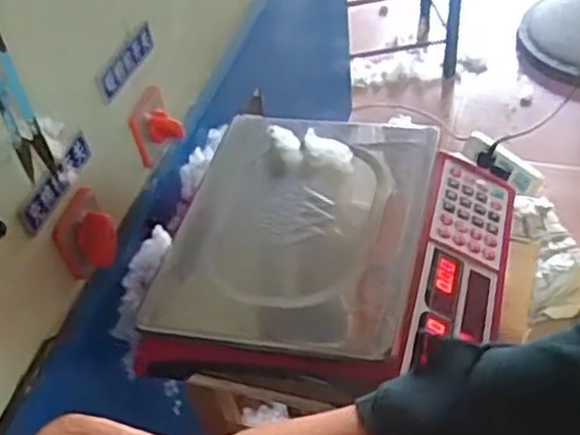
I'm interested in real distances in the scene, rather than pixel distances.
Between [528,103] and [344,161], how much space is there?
3.474 feet

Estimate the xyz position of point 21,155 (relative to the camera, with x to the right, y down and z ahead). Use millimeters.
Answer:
(-194, -42, 546)

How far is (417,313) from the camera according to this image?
63.9 centimetres

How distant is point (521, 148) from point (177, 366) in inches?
40.32

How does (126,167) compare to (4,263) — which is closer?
(4,263)

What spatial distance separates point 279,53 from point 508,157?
1.989 feet

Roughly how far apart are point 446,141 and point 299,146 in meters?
0.791

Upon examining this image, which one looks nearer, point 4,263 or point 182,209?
point 4,263

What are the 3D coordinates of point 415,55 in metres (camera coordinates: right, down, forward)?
(0.297, -0.372, 1.747)

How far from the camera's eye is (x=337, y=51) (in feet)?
5.777

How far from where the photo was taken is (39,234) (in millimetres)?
581

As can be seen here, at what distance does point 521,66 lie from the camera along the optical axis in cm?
173.4

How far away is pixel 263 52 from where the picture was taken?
1.749m

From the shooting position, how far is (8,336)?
55.5cm

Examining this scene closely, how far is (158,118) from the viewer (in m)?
0.717

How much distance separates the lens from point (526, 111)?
1651 mm

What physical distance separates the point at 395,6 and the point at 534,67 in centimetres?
39.0

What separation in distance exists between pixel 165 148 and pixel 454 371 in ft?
1.540

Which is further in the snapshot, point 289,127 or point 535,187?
point 535,187

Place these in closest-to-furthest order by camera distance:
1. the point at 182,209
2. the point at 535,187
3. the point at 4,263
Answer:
the point at 4,263 → the point at 182,209 → the point at 535,187

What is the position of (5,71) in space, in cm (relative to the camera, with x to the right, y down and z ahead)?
(-18.6, -9.3, 50.2)

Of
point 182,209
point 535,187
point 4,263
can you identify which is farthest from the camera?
point 535,187

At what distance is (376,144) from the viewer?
0.746 metres
